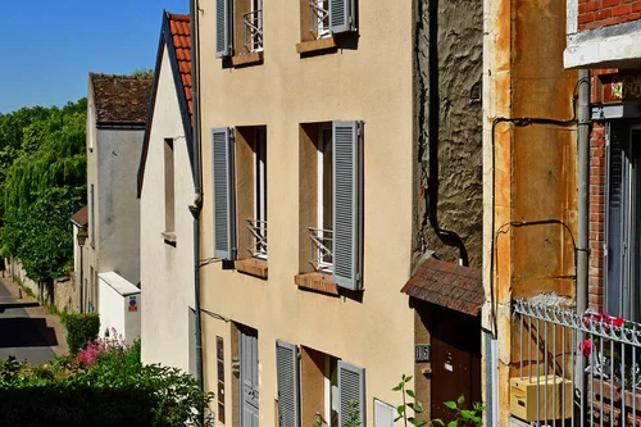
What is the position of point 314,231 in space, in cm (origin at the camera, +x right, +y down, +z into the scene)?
(-7, 20, 1207)

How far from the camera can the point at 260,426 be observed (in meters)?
13.5

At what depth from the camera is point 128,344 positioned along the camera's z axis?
81.2ft

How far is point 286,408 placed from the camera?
40.8 feet

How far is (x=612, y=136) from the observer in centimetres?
715

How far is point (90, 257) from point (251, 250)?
2132cm

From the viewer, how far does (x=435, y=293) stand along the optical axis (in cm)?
910

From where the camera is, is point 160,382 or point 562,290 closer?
point 562,290

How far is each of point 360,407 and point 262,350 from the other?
292 centimetres

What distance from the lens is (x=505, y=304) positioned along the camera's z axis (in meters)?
7.73

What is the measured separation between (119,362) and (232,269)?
258 inches

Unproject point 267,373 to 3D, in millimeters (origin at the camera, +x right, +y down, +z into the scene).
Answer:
(-664, 2001, 13199)

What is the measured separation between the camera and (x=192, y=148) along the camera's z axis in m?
15.5

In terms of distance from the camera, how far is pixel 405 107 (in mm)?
9783

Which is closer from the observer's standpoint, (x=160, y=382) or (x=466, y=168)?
(x=466, y=168)

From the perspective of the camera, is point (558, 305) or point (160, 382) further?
point (160, 382)

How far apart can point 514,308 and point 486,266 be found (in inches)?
18.8

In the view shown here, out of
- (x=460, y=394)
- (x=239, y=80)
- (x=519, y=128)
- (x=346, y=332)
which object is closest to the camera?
(x=519, y=128)

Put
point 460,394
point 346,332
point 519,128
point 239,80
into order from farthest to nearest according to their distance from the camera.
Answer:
point 239,80 → point 346,332 → point 460,394 → point 519,128

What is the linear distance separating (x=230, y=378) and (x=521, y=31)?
8243 mm

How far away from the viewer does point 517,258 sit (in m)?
7.71

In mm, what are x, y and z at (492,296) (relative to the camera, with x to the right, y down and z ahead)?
(1292, 625, 7897)

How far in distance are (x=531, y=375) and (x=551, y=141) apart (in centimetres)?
171
